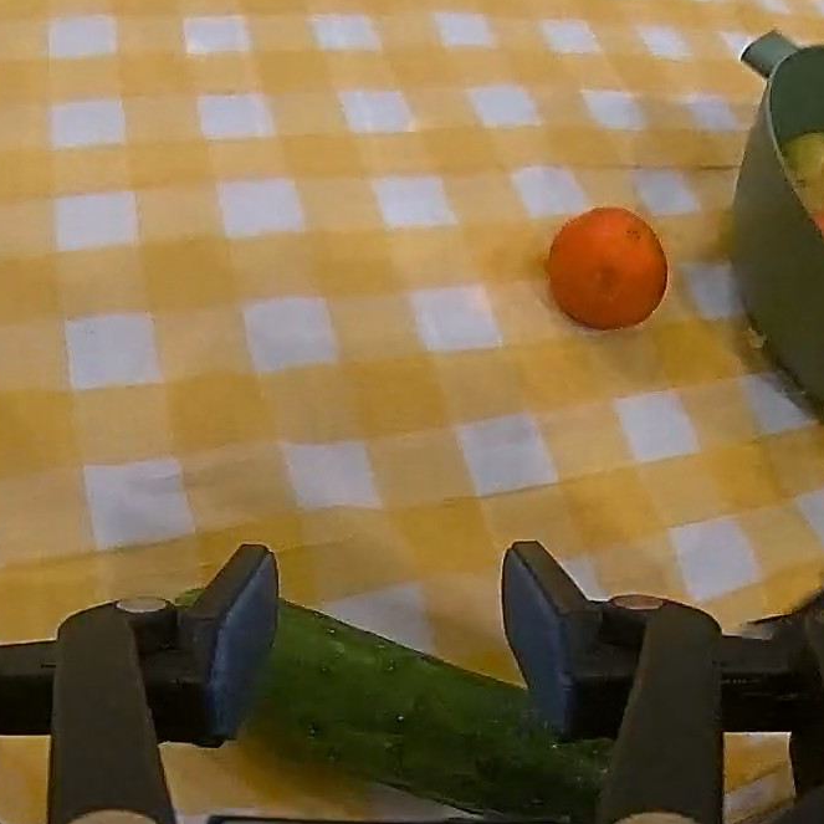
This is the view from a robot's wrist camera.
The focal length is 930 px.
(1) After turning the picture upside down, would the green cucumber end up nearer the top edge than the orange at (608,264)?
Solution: yes
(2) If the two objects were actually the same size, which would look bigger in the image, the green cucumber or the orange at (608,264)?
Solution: the green cucumber
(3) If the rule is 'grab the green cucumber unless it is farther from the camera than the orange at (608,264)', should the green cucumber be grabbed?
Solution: yes
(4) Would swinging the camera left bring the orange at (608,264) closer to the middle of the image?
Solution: no
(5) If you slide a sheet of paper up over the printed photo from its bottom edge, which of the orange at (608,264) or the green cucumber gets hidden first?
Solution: the green cucumber
